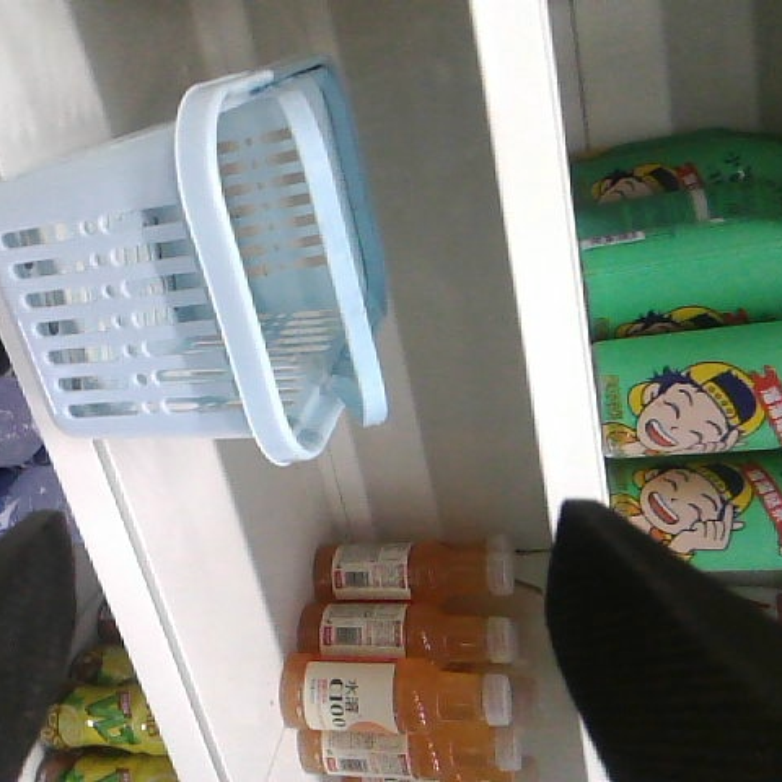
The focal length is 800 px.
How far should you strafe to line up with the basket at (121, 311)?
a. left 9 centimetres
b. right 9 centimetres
a
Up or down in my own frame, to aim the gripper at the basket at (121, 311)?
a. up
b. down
b
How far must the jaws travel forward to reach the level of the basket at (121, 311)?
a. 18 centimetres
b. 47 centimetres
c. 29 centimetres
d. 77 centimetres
c
